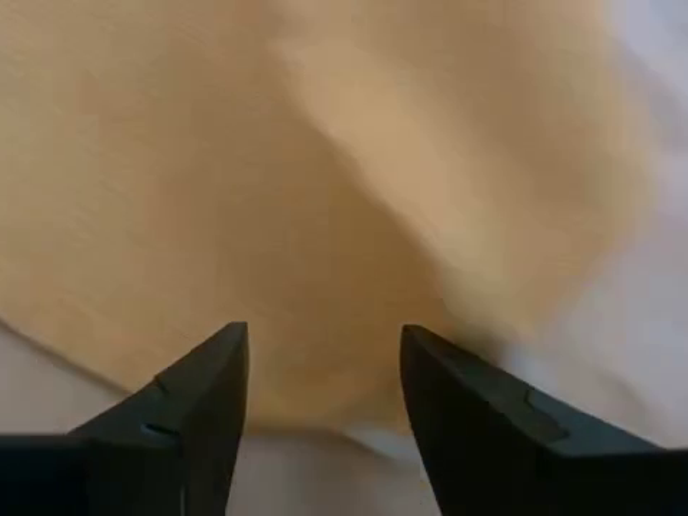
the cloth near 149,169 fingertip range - 7.9 cm
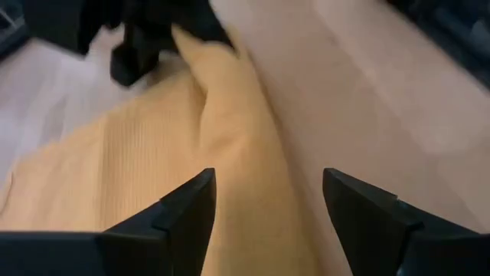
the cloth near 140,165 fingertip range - 16.4 cm
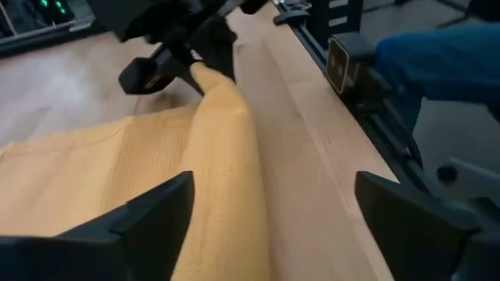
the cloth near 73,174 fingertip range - 24.2 cm
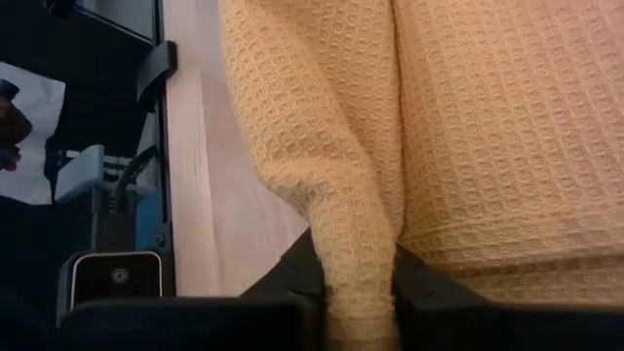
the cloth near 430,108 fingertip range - 5.1 cm
